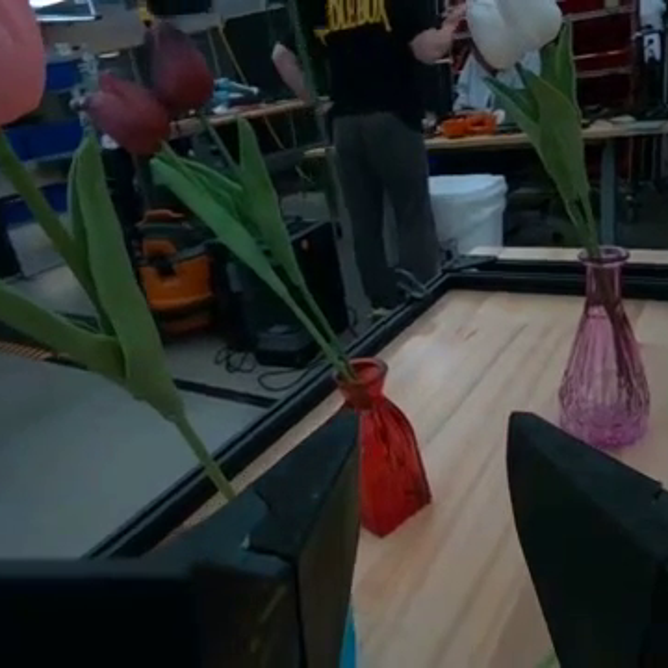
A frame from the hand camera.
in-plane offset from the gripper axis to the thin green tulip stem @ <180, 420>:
0.08 metres left, 0.04 metres down
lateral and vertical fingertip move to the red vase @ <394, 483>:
0.01 metres left, 0.17 metres down
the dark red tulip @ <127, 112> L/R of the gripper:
left
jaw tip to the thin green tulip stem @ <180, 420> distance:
0.13 metres
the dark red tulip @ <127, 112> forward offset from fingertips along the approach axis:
0.24 metres
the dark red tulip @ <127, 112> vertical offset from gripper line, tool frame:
0.06 metres up
